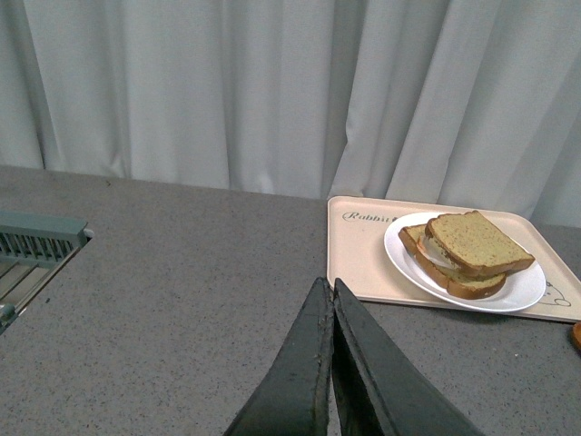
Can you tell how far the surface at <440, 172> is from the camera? around 0.651 metres
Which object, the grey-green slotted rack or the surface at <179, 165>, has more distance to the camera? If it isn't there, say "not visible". the surface at <179, 165>
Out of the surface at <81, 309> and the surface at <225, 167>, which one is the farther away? the surface at <225, 167>
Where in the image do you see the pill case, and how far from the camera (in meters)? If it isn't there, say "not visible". not visible
